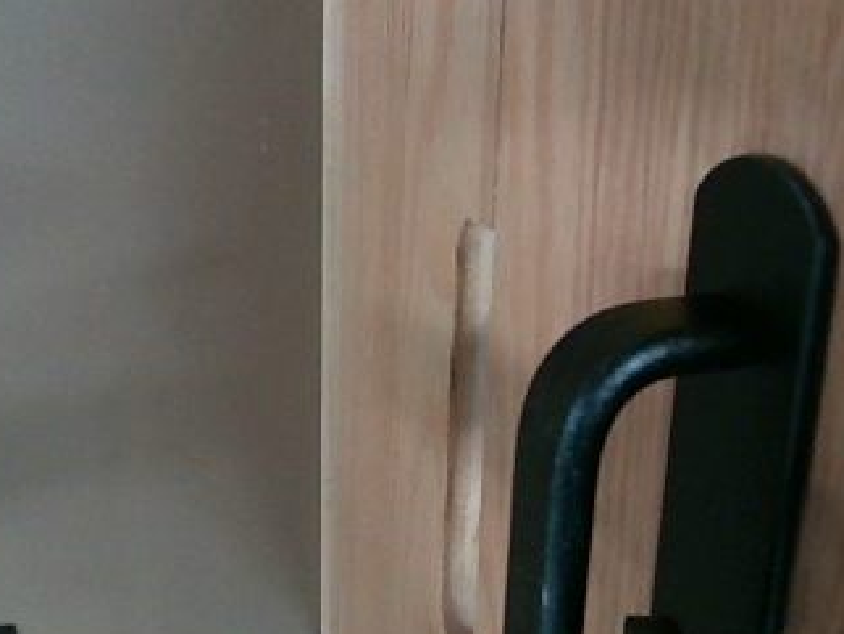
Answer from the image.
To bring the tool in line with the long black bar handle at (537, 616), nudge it right.
